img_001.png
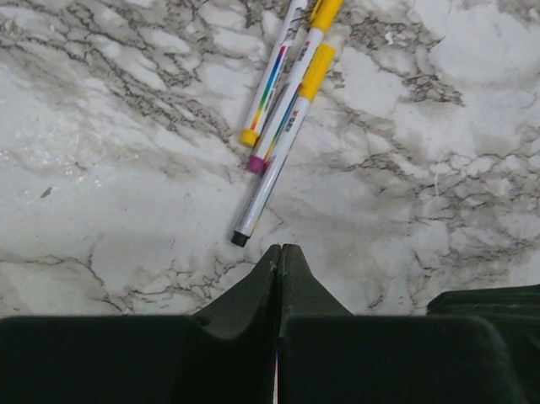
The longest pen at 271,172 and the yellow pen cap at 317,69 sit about 73 mm from each other.
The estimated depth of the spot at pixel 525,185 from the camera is 332 mm.
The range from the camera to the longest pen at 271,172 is 221 mm.
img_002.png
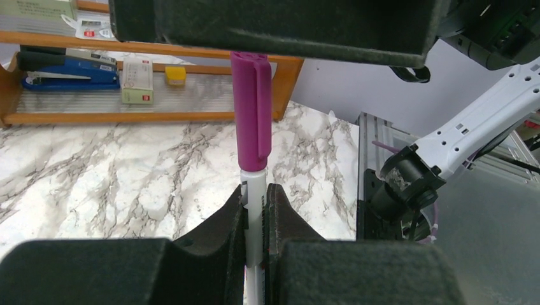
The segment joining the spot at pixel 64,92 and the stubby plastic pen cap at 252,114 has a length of 572 mm.
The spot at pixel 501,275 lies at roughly 496 mm from the camera.
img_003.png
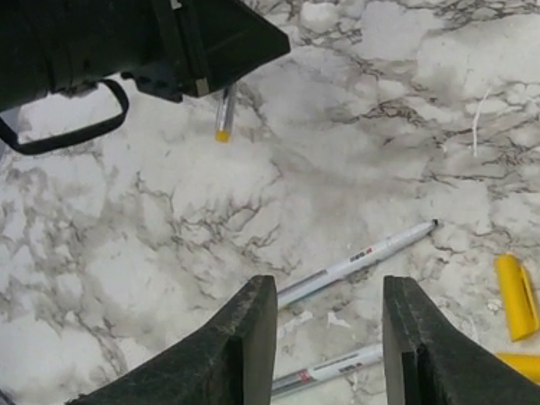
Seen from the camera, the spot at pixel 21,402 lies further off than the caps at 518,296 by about 271 mm.
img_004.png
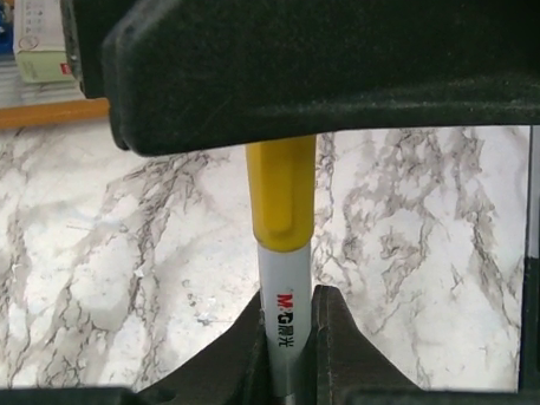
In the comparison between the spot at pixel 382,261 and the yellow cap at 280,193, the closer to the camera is the yellow cap at 280,193.
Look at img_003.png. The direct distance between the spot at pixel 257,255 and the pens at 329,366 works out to 101 mm.
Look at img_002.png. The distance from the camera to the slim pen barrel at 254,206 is 105 mm.
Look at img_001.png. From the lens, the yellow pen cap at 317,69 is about 229 mm away.
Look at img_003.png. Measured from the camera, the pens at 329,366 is 346 mm away.
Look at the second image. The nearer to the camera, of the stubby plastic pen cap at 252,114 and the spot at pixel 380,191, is the stubby plastic pen cap at 252,114.
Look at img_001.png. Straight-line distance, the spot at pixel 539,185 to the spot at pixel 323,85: 260 mm.
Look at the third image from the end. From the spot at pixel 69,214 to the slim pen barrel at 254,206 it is 385 mm.
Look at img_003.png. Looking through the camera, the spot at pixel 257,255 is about 419 mm away.
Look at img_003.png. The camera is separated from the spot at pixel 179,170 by 498 mm.
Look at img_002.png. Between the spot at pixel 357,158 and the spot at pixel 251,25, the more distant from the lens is the spot at pixel 357,158.
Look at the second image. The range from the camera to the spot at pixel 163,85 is 602 mm.
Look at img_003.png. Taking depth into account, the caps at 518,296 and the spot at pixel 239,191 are 220 mm apart.
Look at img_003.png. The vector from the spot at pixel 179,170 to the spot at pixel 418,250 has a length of 226 mm.
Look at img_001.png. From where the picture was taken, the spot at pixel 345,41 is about 249 mm away.
